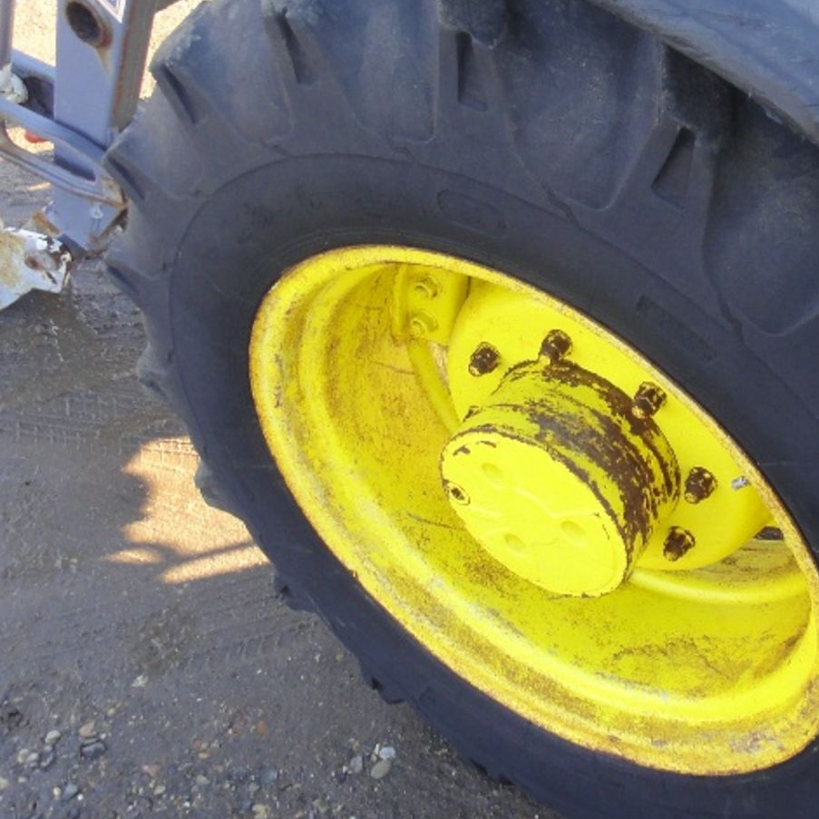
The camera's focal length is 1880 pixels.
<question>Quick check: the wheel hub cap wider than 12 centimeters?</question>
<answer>Yes.</answer>
